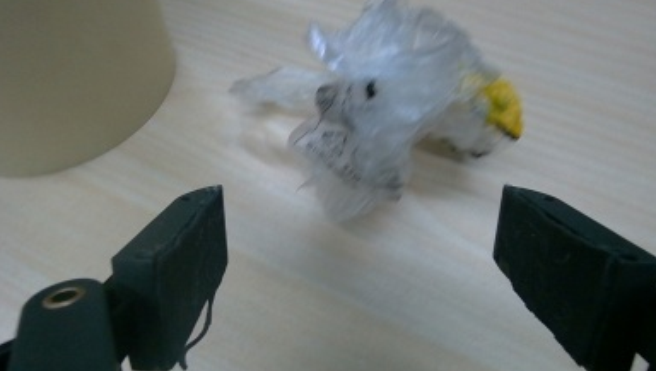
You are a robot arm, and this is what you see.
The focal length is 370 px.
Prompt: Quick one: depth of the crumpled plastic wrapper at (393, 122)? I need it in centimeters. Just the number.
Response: 12.4

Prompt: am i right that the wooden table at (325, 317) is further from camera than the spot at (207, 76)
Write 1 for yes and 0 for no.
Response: 0

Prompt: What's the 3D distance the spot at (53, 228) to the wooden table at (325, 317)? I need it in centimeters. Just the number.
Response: 13.3

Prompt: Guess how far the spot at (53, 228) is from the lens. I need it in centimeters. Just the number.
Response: 17.2

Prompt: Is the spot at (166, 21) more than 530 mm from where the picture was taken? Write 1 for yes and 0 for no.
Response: 0

